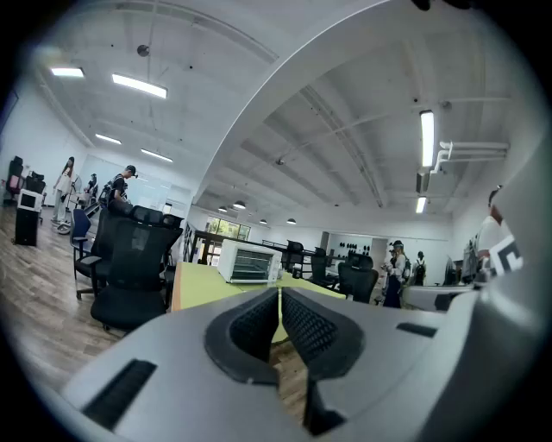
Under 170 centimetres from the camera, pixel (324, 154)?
no
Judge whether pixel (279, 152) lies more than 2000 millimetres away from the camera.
yes
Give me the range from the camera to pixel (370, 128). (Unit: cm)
about 191.1 centimetres
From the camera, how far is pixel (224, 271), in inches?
about 35.3 inches
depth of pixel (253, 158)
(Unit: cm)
about 411.5 centimetres
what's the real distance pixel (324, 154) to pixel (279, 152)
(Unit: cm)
about 135.0 centimetres
